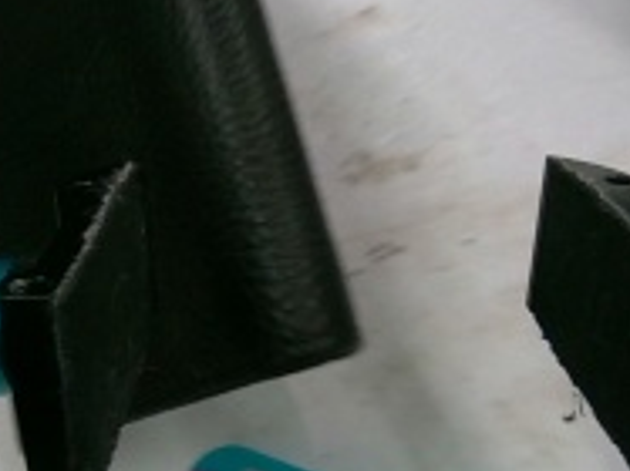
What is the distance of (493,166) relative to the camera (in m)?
0.203

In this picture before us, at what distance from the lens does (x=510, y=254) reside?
183mm

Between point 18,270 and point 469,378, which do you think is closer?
point 18,270

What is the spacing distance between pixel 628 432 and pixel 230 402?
98 millimetres

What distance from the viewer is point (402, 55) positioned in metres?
0.241

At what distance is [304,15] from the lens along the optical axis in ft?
0.871

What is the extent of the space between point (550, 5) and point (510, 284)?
117 mm

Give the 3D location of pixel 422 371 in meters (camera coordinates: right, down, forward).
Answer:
(0.024, 0.031, 0.165)

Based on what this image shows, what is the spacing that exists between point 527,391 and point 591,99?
0.098 m

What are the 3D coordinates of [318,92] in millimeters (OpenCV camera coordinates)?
(1, -46, 236)

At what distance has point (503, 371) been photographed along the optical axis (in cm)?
16.2

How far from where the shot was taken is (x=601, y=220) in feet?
0.306

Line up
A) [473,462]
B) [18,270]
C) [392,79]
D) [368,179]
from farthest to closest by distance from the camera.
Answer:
1. [392,79]
2. [368,179]
3. [473,462]
4. [18,270]

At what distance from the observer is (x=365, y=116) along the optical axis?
0.738ft

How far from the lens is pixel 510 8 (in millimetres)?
250

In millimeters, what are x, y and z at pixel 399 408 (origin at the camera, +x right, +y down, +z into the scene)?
(18, 38, 159)

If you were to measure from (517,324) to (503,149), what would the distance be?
5.8 cm

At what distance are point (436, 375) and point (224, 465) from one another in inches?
1.99

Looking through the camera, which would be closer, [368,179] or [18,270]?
[18,270]

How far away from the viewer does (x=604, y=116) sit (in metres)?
0.210

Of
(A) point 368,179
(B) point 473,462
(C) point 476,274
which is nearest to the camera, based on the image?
(B) point 473,462

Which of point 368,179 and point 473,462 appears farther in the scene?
point 368,179
